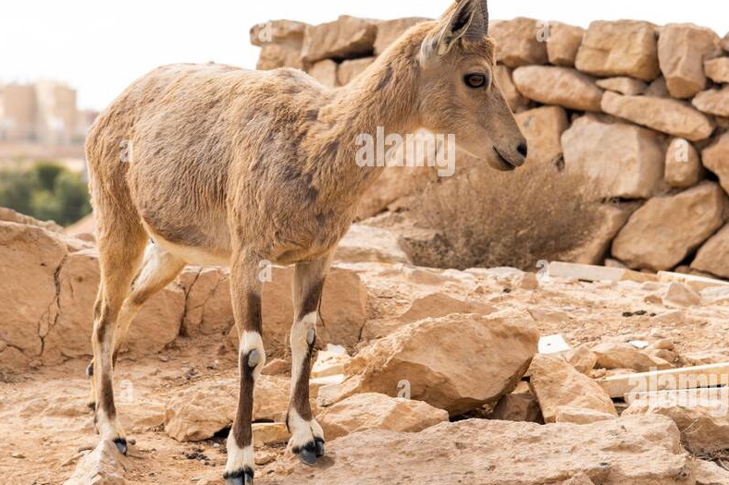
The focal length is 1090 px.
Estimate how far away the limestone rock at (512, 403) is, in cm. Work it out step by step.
Edge pixels: (489, 416), (541, 419)
Real size ≈ 30.0 cm
Size in the image = √((541 − 489)² + (419 − 416)²) = 52 px
Depth = focal length × real size ÷ size in the image = 1090 × 30.0 ÷ 52 = 628.8 cm
